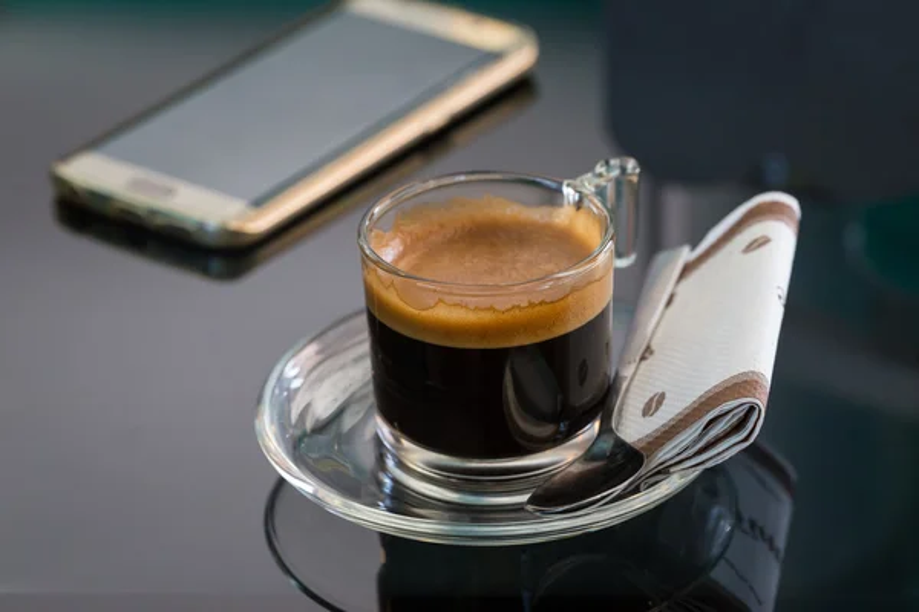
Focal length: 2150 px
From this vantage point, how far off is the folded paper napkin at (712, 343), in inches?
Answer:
It's about 19.4 in away.
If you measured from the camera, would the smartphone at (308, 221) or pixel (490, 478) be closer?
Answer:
Pixel (490, 478) is closest.
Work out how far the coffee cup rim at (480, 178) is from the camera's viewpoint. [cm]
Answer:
It's roughly 50.9 cm from the lens.
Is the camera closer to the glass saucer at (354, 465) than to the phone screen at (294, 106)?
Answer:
yes
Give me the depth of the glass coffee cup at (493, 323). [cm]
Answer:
The glass coffee cup at (493, 323) sits about 46.8 cm away.
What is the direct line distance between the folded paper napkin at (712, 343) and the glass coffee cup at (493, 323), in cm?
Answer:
5.7 cm or so.
